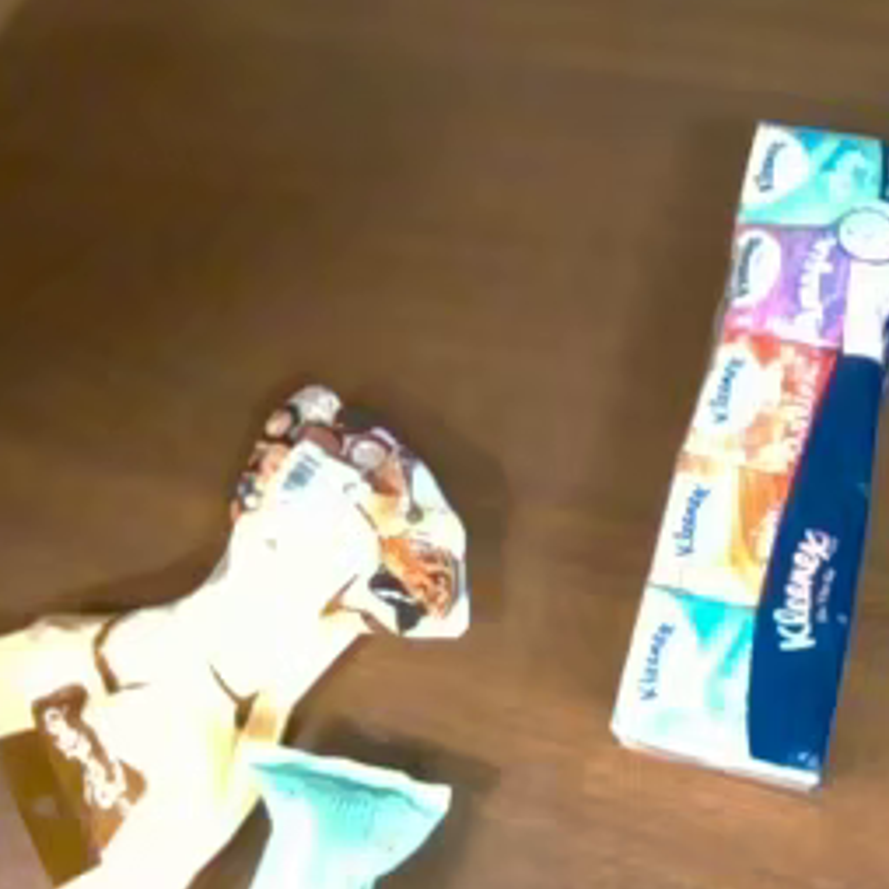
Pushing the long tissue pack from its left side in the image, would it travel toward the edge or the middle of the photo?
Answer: The edge.
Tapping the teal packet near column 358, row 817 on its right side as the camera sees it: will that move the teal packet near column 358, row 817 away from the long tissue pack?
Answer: Yes.
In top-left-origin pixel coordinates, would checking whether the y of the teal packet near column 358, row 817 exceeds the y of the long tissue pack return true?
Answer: Yes.
